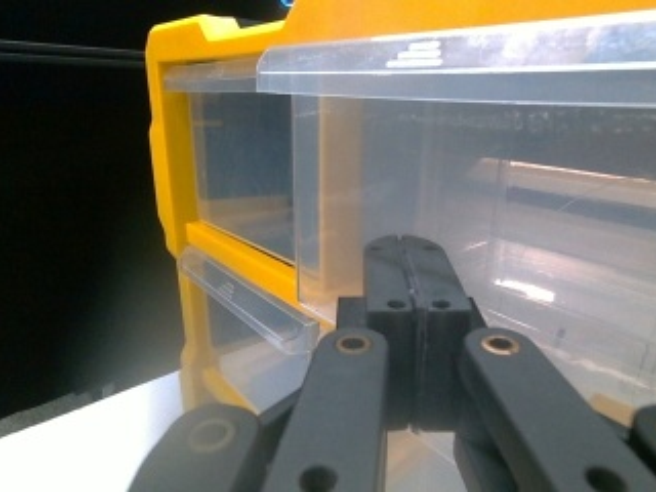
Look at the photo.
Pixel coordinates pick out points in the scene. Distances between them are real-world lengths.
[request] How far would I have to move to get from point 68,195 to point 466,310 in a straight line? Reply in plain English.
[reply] Roughly 1.117 m in a straight line.
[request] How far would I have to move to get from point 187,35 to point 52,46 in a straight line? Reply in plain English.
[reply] Roughly 0.961 m in a straight line.
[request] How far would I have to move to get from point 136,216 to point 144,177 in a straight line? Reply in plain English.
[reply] Roughly 0.097 m in a straight line.
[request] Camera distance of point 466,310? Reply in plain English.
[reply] Depth: 0.082 m.
